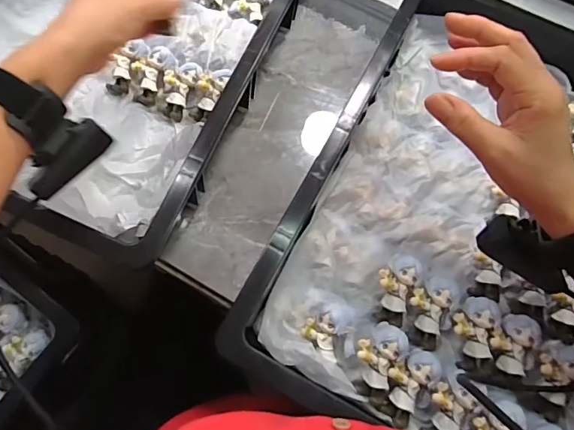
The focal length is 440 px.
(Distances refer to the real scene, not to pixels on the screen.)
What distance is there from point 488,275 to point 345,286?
0.12 meters

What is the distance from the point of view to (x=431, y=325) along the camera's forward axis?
39.2 cm

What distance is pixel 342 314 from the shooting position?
14.89 inches

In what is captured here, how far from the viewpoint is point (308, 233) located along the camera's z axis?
1.367 feet

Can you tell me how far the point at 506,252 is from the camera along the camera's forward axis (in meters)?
0.36

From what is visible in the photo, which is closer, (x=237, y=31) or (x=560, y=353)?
(x=560, y=353)

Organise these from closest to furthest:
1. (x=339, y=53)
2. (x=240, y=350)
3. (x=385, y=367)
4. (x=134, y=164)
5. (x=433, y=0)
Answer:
(x=240, y=350), (x=385, y=367), (x=134, y=164), (x=433, y=0), (x=339, y=53)

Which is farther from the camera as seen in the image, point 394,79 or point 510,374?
point 394,79

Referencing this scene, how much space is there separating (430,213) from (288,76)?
0.712 feet

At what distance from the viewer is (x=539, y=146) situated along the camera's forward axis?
28.9 centimetres

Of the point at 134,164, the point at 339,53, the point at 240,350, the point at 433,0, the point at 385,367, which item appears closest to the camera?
the point at 240,350

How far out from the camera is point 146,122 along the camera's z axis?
0.42 meters

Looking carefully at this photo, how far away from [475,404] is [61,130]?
0.37 metres

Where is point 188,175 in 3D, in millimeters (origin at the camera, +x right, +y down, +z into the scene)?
(-85, -34, 372)

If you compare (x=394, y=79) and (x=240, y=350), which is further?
(x=394, y=79)

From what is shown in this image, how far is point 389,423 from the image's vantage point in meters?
0.37

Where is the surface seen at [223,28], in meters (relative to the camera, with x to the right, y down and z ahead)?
(-0.067, -0.195, 0.442)

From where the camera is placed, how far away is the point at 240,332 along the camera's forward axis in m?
0.33

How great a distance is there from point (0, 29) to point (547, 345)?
588 mm

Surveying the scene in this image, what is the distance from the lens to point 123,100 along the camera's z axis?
433 millimetres

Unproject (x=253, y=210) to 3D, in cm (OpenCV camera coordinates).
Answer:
(-3.6, -0.6, 45.5)

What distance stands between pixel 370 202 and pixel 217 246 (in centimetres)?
15.4

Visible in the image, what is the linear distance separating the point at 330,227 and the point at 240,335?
138 millimetres
